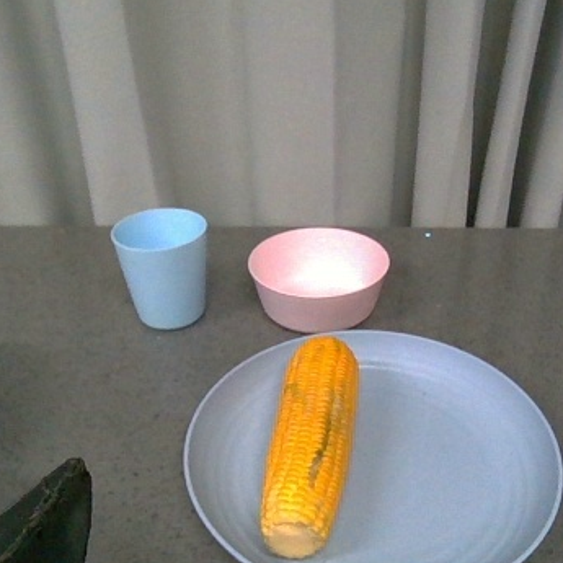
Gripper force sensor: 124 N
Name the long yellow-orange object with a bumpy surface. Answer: It is an ear of corn.
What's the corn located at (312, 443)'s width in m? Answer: 0.047
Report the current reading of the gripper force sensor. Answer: The gripper force sensor reads 124 N.
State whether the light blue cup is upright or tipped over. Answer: Standing upright
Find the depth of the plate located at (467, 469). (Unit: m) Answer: 0.408
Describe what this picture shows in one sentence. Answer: An ear of corn lies on a pale grey plate on a dark tabletop, with a light blue cup and a pink bowl behind it and a light curtain in the background.
